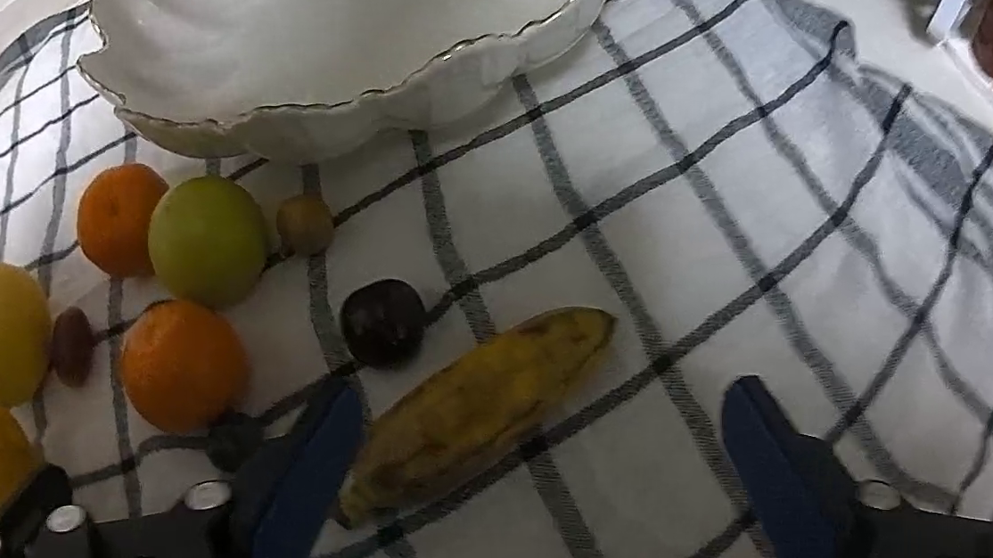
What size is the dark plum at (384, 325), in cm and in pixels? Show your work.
True size ≈ 2.8 cm
Edges: (367, 285), (402, 364)
Size in the image = √((402 - 367)² + (364 - 285)²) = 86 px
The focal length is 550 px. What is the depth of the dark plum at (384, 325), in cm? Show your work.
Distance = focal length × true size / size in the image = 550 × 2.8 / 86 = 17.9 cm
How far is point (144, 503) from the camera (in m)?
0.144
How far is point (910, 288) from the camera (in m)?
0.191
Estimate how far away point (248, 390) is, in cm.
17.1
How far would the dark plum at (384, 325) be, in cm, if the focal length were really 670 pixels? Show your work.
Distance = focal length × true size / size in the image = 670 × 2.8 / 86 = 21.8 cm
